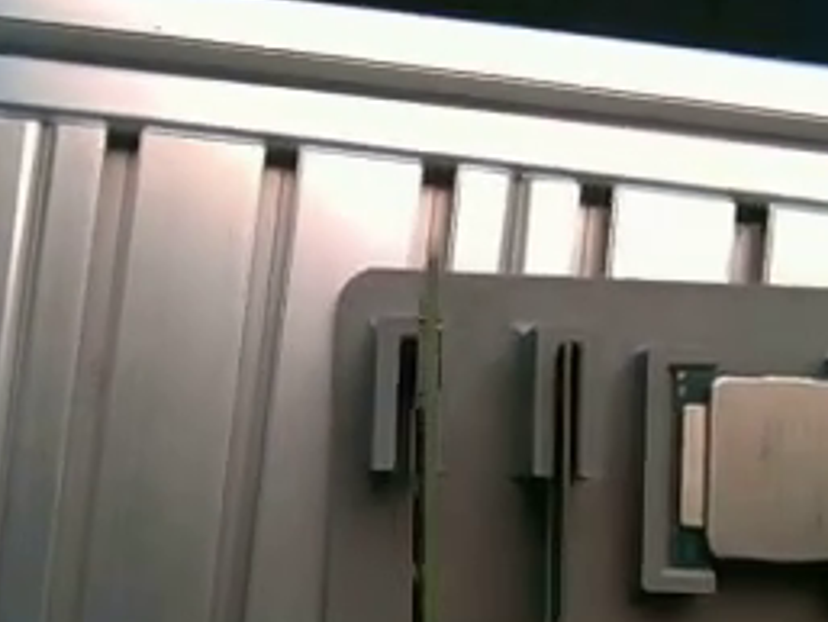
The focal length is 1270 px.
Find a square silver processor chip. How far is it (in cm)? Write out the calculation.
Position in the image: (787, 459)
Edge pixels: (794, 378), (794, 562)
Size in the image = 562 - 378 = 184 px
Real size ≈ 4.3 cm
Distance = focal length * real size / size in the image = 1270 * 4.3 / 184 = 29.7 cm
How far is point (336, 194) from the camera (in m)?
0.32
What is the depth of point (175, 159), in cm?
31.7
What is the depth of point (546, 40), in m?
0.32
